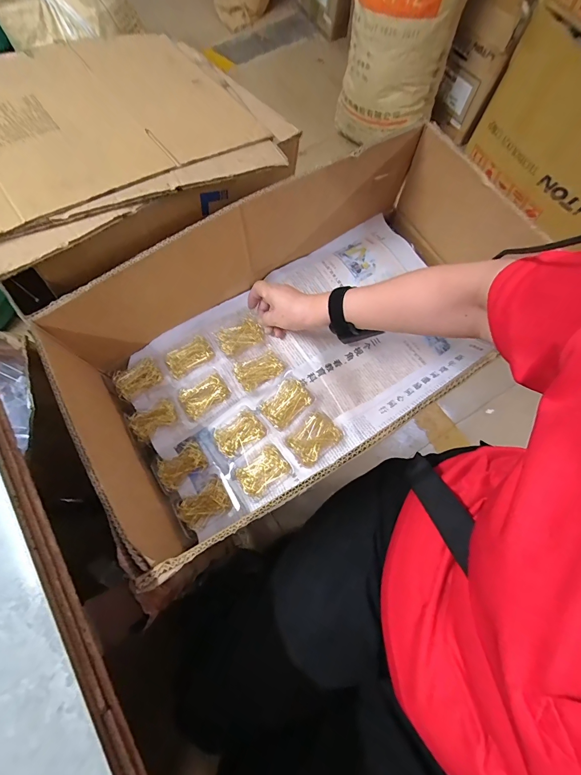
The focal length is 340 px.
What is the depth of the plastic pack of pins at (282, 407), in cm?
49.7
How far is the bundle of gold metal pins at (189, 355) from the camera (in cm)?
52.9
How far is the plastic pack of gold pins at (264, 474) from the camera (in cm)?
47.8
